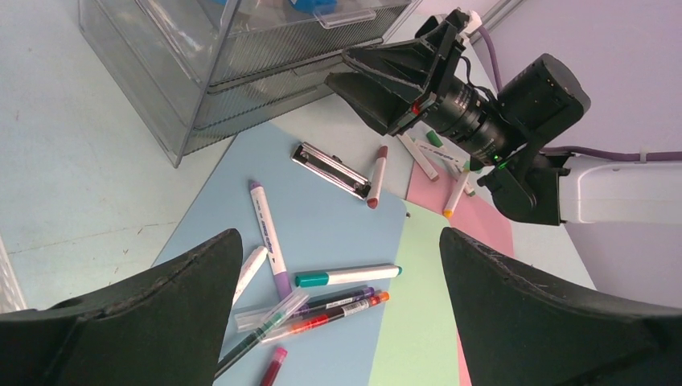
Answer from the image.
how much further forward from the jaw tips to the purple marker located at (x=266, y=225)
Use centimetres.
about 10.4 cm
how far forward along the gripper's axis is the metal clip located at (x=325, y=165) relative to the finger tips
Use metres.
about 0.196 m
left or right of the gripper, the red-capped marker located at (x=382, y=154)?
right
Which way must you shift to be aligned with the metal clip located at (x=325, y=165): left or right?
left
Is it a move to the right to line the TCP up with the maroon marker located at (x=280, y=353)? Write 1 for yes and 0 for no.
0
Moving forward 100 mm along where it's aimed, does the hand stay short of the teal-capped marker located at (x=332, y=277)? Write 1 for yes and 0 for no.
0
